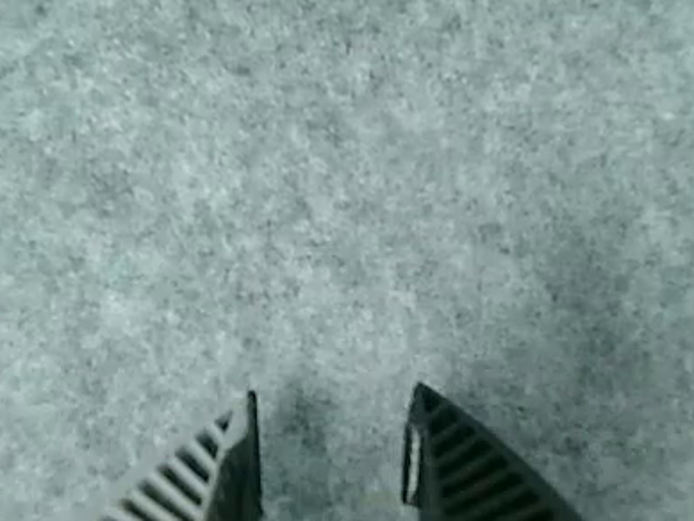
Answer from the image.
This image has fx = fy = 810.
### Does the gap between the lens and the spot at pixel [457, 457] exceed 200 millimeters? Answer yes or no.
no

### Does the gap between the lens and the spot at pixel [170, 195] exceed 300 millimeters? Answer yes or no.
no

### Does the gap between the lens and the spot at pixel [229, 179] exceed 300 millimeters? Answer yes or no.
no

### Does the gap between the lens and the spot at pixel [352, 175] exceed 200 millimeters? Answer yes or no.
no

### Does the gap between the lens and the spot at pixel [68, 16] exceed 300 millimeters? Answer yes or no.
no

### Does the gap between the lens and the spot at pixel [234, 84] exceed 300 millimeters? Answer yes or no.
no

